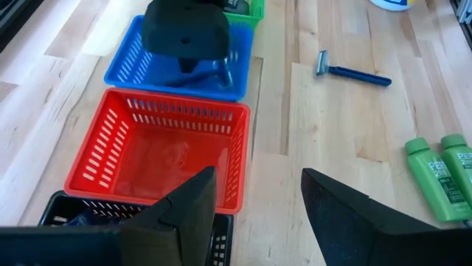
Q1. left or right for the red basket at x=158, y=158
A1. Left

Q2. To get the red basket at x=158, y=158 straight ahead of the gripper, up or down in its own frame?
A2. Down

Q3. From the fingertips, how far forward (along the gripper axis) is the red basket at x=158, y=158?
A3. 15.4 centimetres

